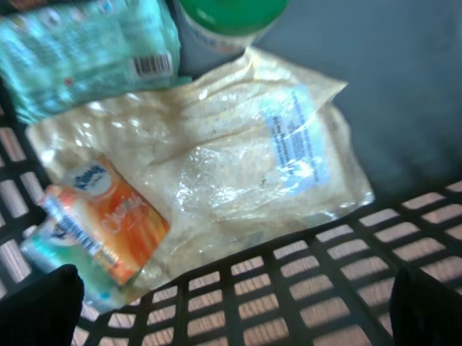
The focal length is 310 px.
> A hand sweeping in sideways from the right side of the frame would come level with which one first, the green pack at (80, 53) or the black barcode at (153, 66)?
The black barcode.
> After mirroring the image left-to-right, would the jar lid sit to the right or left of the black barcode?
Left.
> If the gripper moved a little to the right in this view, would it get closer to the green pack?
No.
